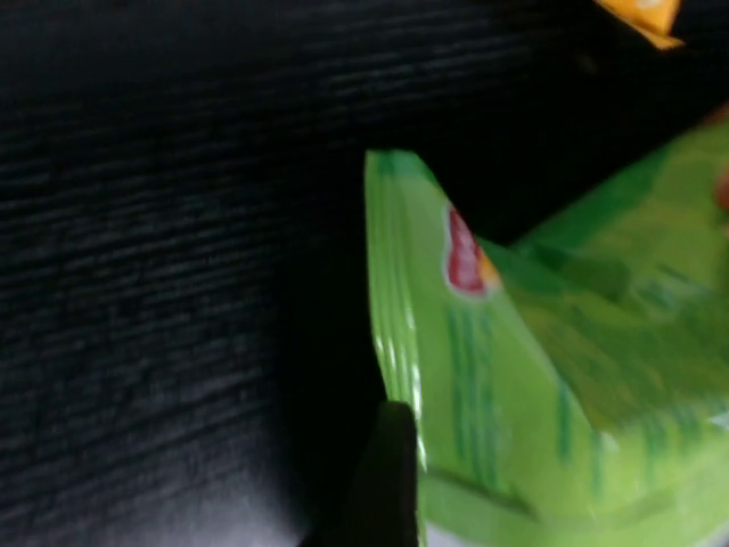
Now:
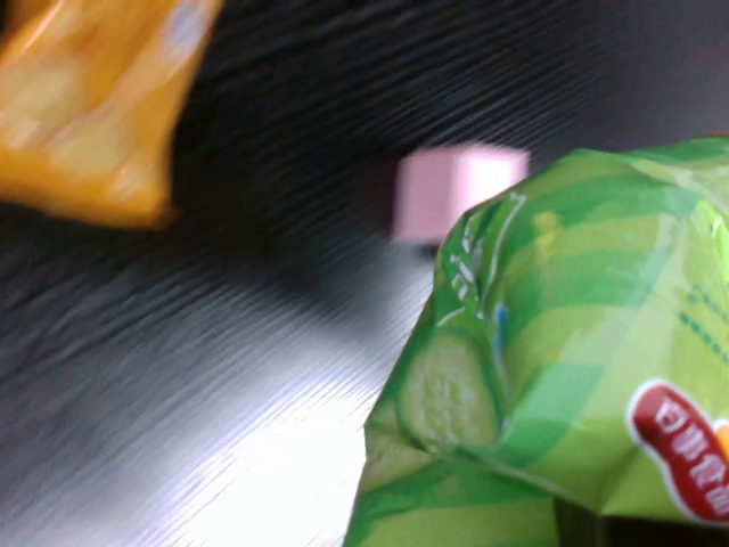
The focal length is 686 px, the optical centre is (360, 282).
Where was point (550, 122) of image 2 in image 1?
out of view
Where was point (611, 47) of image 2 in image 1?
out of view
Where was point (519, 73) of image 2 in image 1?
out of view
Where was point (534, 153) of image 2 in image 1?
out of view
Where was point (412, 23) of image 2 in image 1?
out of view
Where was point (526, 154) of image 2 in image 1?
out of view
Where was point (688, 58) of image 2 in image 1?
out of view
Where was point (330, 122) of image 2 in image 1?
out of view
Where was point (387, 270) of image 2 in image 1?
out of view
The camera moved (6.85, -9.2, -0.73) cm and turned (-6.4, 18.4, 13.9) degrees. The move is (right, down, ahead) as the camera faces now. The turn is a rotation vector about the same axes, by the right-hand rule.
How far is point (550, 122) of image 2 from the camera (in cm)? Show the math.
Same point in image 1: out of view, so can't triangulate
Depth by eye: about 39.4 cm
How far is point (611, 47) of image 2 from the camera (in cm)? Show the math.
Same point in image 1: out of view, so can't triangulate
Depth by eye: about 42.2 cm
